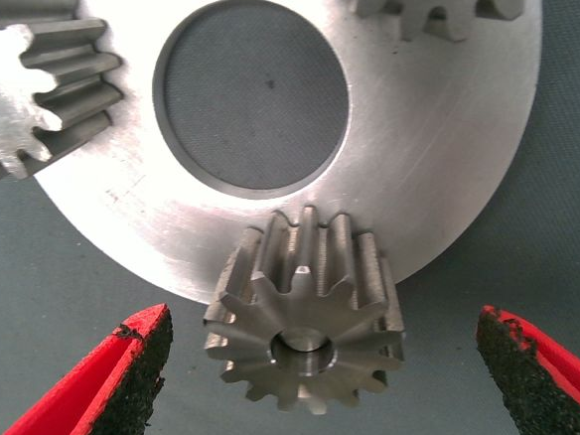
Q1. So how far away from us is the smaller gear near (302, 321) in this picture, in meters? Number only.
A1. 0.090

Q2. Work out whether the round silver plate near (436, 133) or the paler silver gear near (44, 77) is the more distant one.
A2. round silver plate

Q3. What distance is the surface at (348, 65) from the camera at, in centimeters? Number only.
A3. 9.6

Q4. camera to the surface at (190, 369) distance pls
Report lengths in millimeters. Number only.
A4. 165

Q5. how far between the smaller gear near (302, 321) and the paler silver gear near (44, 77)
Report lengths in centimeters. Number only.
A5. 7.5

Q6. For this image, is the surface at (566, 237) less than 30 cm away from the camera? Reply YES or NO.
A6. YES

